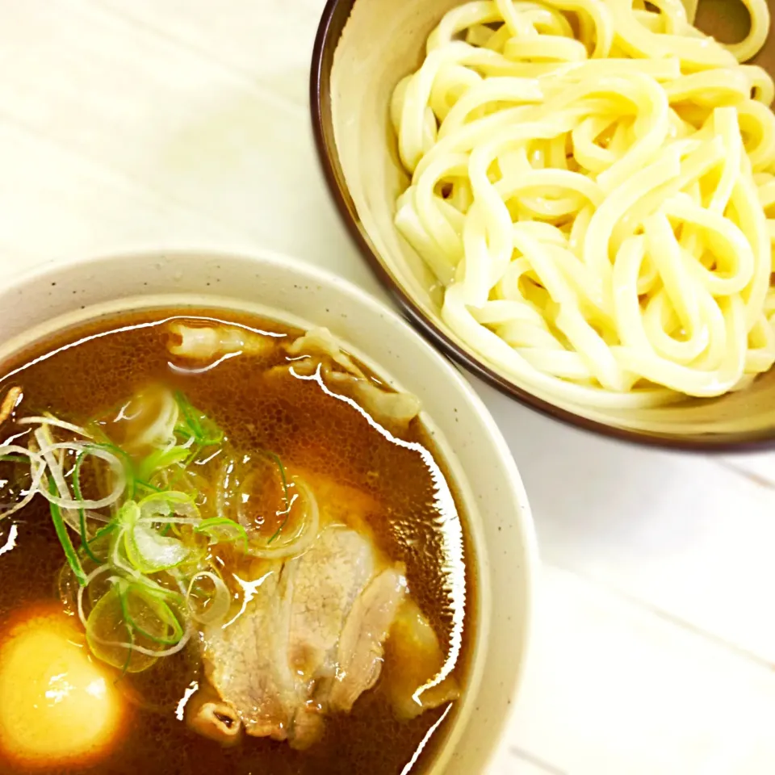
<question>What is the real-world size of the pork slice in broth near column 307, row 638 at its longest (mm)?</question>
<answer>About 60 mm</answer>
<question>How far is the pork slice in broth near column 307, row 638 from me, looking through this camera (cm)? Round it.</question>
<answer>About 29 cm</answer>
